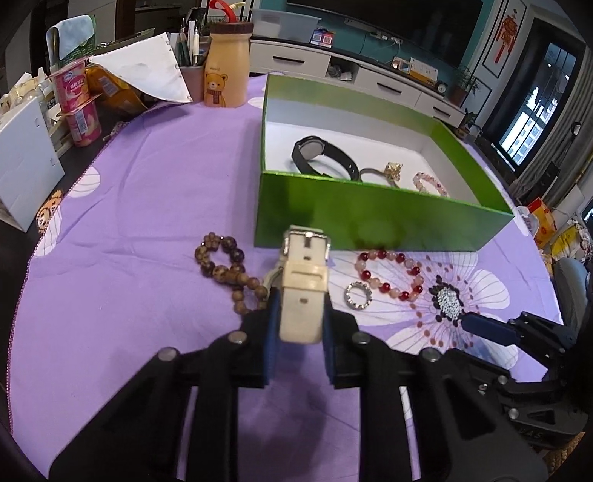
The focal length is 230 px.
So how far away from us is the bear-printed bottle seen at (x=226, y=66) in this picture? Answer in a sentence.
The camera is separated from the bear-printed bottle seen at (x=226, y=66) by 9.7 inches.
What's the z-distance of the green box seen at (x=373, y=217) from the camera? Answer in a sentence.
From the lens, the green box seen at (x=373, y=217) is about 6.1 inches away.
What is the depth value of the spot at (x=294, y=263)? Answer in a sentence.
From the viewpoint of this photo, the spot at (x=294, y=263) is 4.3 inches away.
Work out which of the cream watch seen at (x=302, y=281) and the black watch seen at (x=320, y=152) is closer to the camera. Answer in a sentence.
Measured from the camera, the closer of the cream watch seen at (x=302, y=281) and the black watch seen at (x=320, y=152) is the cream watch.
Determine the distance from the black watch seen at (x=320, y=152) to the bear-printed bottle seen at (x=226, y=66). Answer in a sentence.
A string stretched from the black watch seen at (x=320, y=152) to the bear-printed bottle seen at (x=226, y=66) would measure 7.6 inches.
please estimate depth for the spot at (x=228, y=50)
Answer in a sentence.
The distance from the camera to the spot at (x=228, y=50) is 9.0 inches.
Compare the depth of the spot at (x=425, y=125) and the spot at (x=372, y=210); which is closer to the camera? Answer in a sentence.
Of the spot at (x=425, y=125) and the spot at (x=372, y=210), nearest the camera position is the spot at (x=372, y=210).
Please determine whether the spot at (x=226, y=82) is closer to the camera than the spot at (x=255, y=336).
Nope
